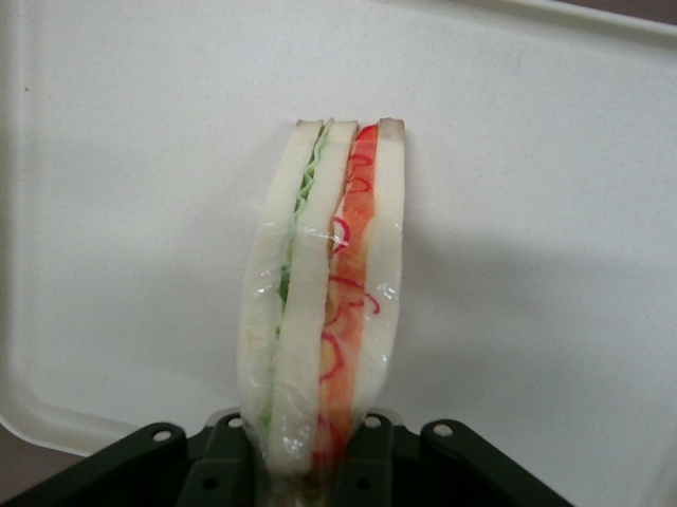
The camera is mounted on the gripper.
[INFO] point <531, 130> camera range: 7.1 inches
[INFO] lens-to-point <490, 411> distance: 8.4 inches
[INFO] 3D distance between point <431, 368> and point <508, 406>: 1.8 inches
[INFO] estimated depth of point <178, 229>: 8.1 inches
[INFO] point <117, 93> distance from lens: 7.5 inches
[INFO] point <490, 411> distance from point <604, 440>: 2.4 inches
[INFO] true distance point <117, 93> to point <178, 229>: 2.7 inches
